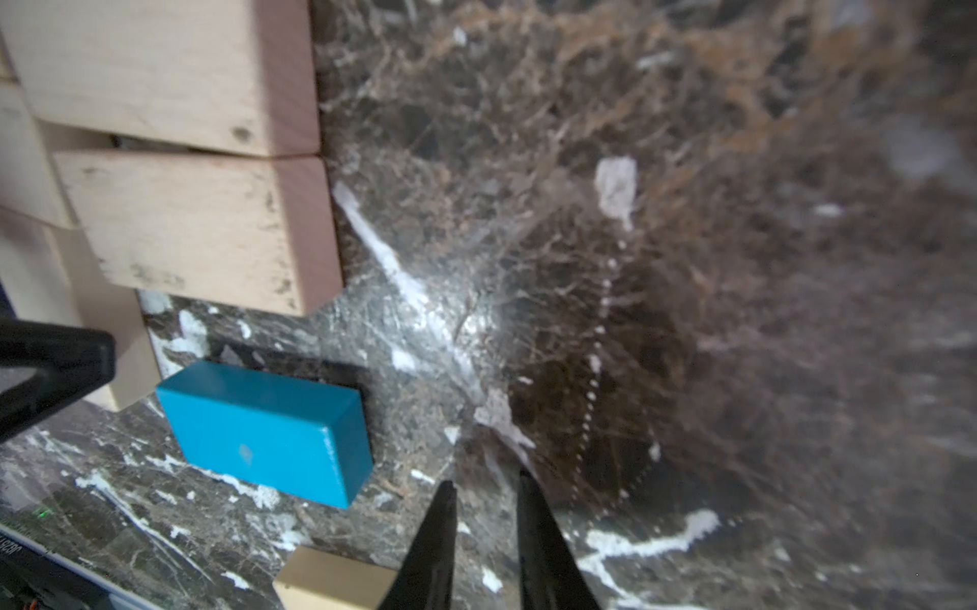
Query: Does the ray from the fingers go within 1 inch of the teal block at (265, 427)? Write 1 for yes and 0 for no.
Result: 0
